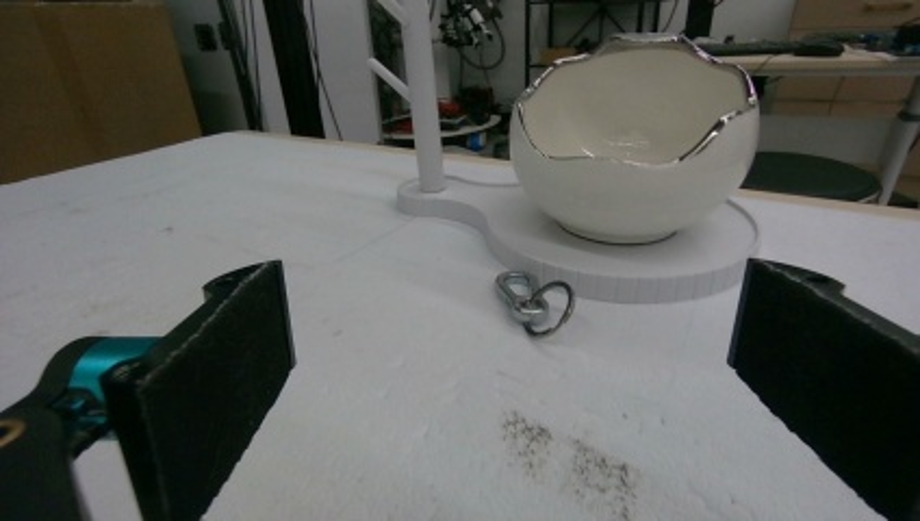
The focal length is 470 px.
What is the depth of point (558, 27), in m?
2.573
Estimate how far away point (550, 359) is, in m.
0.210
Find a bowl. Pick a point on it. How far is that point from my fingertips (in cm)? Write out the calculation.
Where the fingertips would meet: pixel (496, 287), depth ~ 11.2 cm
Bowl: pixel (636, 116), depth ~ 30.8 cm
Ahead = object depth - fingertip depth = 30.8 - 11.2 = 19.6 cm
Right of the fingertips ~ 10.8 cm
Down from the fingertips ~ -10.1 cm
Straight-line distance = sqrt(ahead**2 + right**2 + down**2) = sqrt(19.6**2 + 10.8**2 + (-10.1)**2) = 24.6 cm
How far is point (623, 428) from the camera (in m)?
0.173
